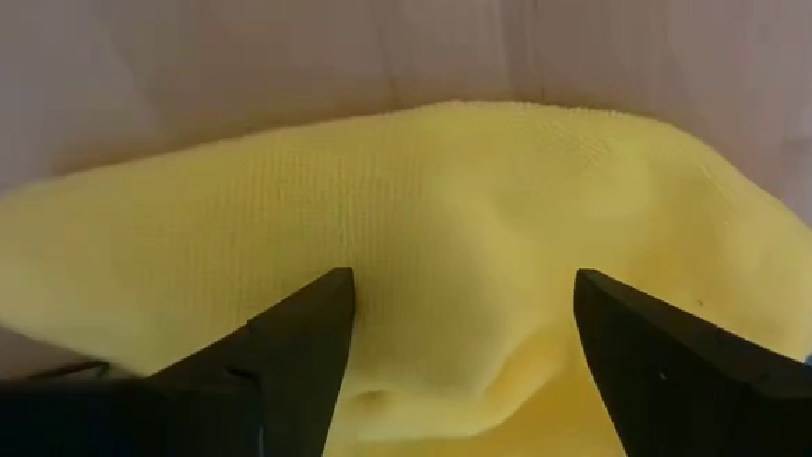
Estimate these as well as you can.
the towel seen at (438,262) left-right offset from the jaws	left: 0.8 centimeters
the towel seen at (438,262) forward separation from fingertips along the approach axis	0.8 centimeters
